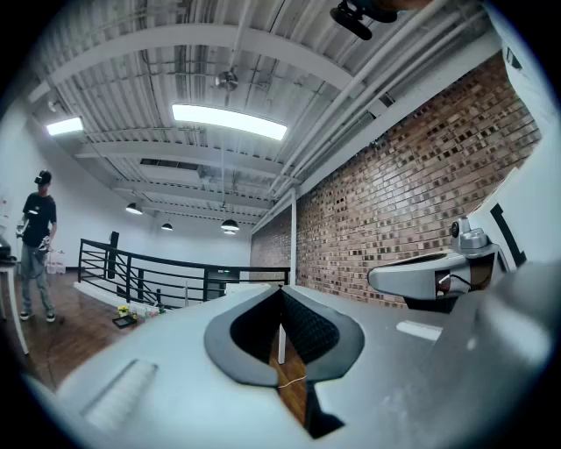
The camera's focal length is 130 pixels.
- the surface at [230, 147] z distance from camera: 2.18 metres
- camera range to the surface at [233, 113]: 1.00 metres
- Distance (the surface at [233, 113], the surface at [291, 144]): 1.35 metres
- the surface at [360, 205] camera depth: 1.33 metres
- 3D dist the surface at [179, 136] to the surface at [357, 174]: 2.88 metres
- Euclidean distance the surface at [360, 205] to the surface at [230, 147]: 2.33 metres
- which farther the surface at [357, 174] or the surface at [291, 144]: the surface at [291, 144]
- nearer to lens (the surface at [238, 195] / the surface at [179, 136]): the surface at [179, 136]
